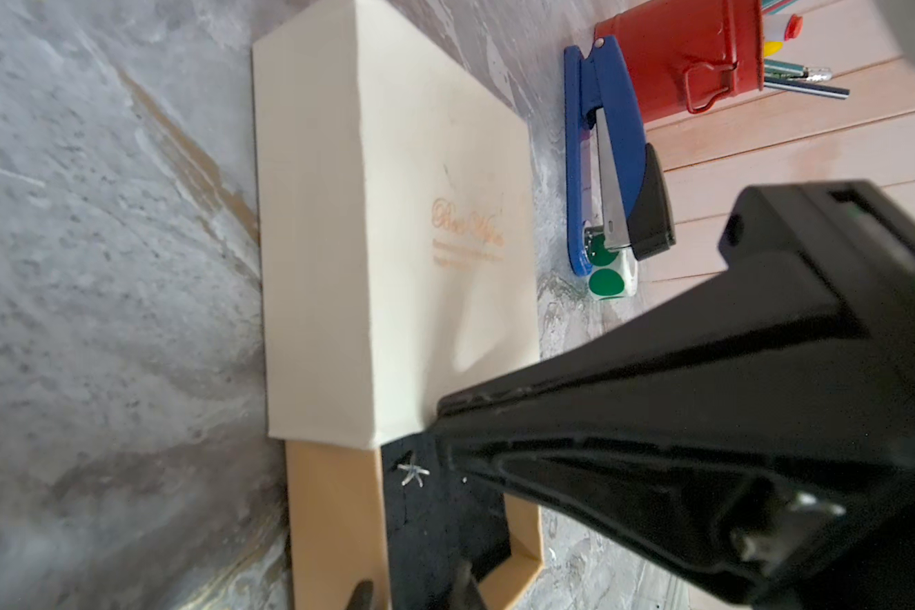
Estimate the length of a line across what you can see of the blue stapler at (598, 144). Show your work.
True size: about 14.7 cm
Endpoints: (575, 46), (625, 254)
Size in the image = sqrt((625 - 575)^2 + (254 - 46)^2) = 214 px
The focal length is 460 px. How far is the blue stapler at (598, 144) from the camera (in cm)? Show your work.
Depth = focal length * true size / size in the image = 460 * 14.7 / 214 = 31.6 cm
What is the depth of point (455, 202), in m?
0.123
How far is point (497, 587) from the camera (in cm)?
15.1
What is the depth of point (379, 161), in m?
0.099
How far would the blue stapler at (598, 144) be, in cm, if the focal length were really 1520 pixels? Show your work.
Depth = focal length * true size / size in the image = 1520 * 14.7 / 214 = 104.4 cm
